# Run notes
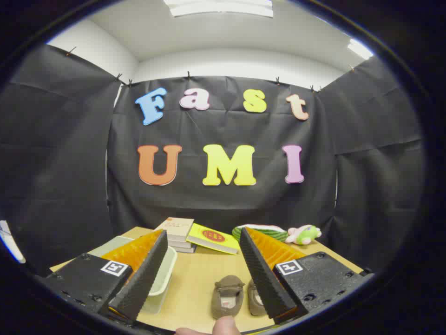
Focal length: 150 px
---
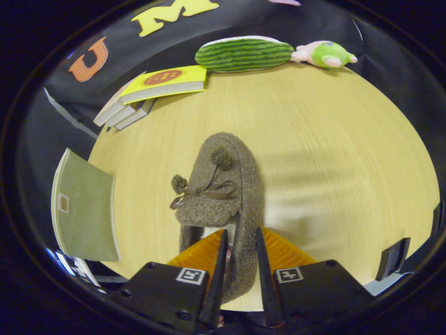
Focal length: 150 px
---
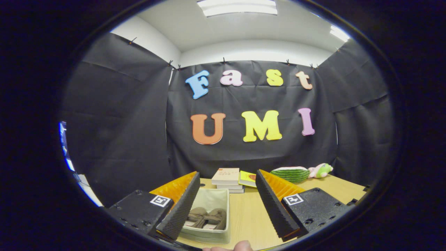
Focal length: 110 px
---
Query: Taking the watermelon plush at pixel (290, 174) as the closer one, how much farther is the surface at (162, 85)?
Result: 15.3 inches.
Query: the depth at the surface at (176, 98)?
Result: 44.0 inches.
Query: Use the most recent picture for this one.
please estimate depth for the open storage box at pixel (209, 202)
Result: 15.8 inches.
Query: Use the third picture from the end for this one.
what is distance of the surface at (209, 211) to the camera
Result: 39.0 inches.
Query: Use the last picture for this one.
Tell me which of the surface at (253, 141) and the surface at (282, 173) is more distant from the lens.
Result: The surface at (253, 141).
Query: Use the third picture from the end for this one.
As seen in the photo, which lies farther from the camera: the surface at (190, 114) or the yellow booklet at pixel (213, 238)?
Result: The surface at (190, 114).
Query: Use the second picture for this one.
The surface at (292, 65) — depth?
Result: 13.6 inches.
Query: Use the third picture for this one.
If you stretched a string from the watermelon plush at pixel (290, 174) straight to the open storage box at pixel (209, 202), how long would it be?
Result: 22.6 inches.
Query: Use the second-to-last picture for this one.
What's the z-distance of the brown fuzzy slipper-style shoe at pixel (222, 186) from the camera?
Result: 6.6 inches.
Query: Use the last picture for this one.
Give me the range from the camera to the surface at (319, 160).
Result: 34.9 inches.
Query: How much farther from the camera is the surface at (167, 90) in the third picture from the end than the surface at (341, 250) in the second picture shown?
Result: 38.8 inches.
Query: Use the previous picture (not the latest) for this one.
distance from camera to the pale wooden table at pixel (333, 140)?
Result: 7.6 inches.
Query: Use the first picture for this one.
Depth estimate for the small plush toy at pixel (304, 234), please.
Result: 26.6 inches.
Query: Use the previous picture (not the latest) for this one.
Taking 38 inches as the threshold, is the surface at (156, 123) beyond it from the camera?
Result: Nope.
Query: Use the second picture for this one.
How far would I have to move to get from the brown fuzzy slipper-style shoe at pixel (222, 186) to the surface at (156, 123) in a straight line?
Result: 13.4 inches.
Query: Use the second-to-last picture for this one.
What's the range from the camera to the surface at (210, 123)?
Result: 12.0 inches.
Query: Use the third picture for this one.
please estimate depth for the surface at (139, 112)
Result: 31.1 inches.
